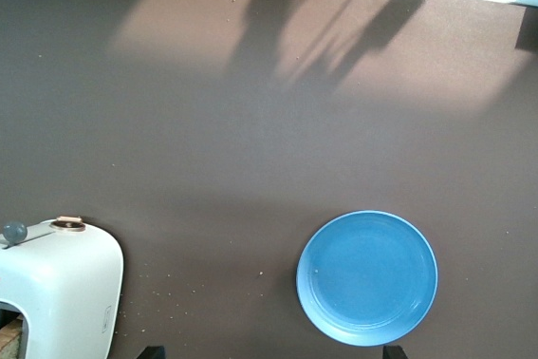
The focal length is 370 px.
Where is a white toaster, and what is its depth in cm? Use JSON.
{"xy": [56, 278], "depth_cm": 38.3}
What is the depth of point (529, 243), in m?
0.539
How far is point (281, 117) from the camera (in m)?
0.508
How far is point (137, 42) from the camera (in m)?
0.492
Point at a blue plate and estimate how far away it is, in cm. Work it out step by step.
Position in the image: (366, 275)
Edge pixels: (297, 278), (436, 278)
Size in pixels = 436 - 297 = 139 px
Real size ≈ 19.7 cm
Depth = focal length · real size / size in pixels = 370 · 19.7 / 139 = 52.4 cm
